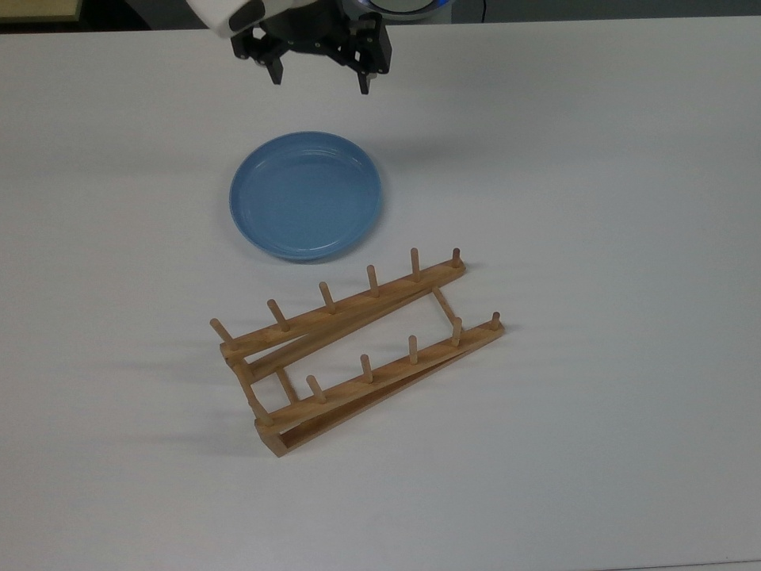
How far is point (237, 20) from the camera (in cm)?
55.5
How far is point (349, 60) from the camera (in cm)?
68.2
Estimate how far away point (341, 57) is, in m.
0.676
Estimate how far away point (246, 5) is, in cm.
54.8
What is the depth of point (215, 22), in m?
0.544
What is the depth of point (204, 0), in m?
0.543
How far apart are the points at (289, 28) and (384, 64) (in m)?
0.107
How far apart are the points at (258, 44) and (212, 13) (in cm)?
16.2
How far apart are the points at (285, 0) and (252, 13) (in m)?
0.028
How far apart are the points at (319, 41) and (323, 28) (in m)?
0.034
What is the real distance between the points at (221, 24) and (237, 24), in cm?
1.5
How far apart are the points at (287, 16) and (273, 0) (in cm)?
3.8
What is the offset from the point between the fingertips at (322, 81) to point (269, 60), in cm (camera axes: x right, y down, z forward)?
-4.4, -0.7, -4.5
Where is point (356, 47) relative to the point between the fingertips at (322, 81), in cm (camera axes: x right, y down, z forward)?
4.4, -1.9, -5.1
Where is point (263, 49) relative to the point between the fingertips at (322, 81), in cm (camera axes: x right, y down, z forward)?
-4.9, -1.8, -4.6
